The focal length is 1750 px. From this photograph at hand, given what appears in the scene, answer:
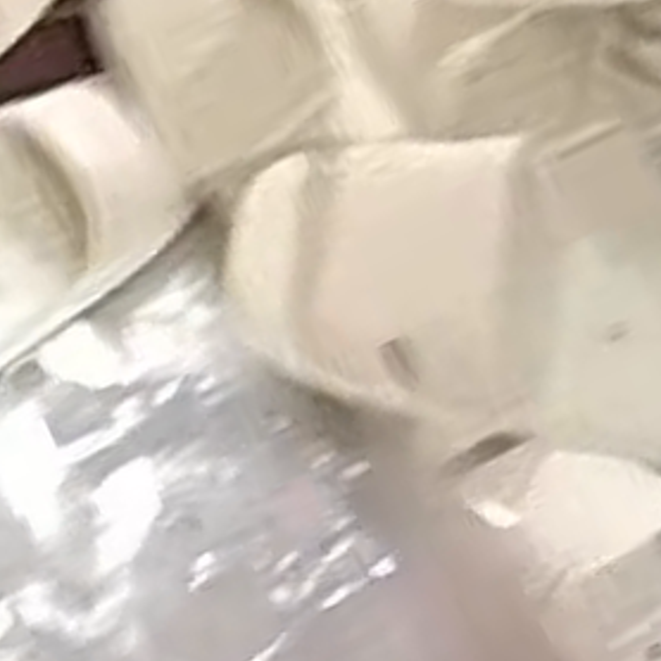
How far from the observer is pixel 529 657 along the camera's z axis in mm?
761

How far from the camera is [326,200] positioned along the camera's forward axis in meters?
0.790

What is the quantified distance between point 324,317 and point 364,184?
6.1 centimetres

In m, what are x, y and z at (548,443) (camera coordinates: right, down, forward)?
(0.095, 0.050, 0.772)

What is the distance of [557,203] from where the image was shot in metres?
0.779

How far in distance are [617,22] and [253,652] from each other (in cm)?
32.6

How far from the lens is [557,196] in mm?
780

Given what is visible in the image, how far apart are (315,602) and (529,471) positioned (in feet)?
0.359

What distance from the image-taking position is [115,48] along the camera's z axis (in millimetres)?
874

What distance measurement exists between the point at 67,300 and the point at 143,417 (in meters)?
0.069

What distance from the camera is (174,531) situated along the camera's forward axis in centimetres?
75.6

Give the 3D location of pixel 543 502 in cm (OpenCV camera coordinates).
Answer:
(9.3, 7.5, 76.9)

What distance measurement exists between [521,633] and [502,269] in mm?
159

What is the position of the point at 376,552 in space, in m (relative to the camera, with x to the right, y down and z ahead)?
(0.021, 0.098, 0.768)

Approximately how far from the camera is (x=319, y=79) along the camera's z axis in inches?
33.26

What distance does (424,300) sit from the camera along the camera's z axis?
30.57 inches

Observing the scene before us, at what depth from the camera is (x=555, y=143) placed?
2.571 ft
